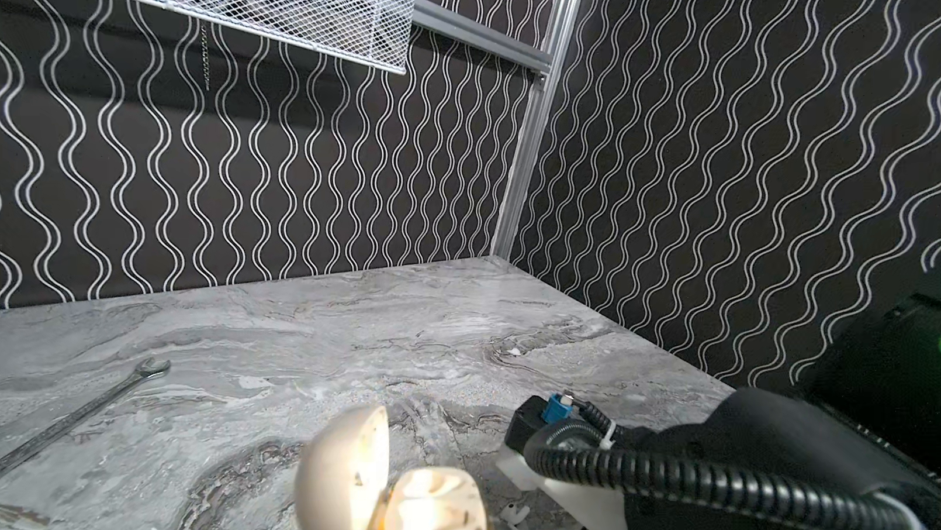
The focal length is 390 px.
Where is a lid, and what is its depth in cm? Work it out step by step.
Position in the image: (343, 460)
Edge pixels: (297, 469), (384, 488)
Apparent span = √((384 - 297)² + (488 - 469)²) = 89 px
Physical span ≈ 1.8 cm
Depth = focal length · physical span / apparent span = 390 · 1.8 / 89 = 7.9 cm
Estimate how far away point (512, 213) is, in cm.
97.5
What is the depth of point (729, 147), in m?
0.635
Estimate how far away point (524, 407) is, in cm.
25.3
